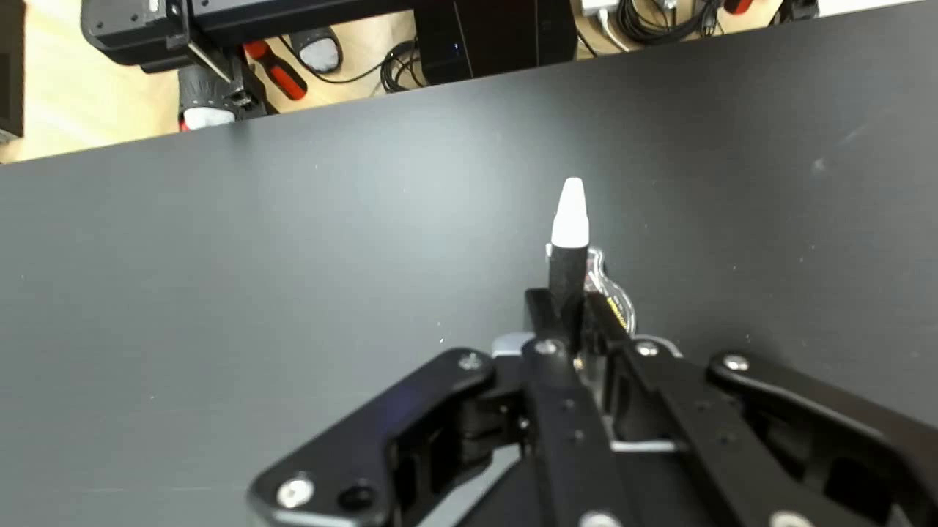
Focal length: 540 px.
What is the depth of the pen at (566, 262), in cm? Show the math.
Physical size ≈ 1.2 cm
Endpoints: (548, 261), (586, 264)
Size in pixels = √((586 − 548)² + (264 − 261)²) = 38 px
Depth = focal length × physical size ÷ size in pixels = 540 × 1.2 ÷ 38 = 17.1 cm
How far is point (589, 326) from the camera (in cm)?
15.5
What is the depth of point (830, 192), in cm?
39.1
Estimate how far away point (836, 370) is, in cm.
36.4
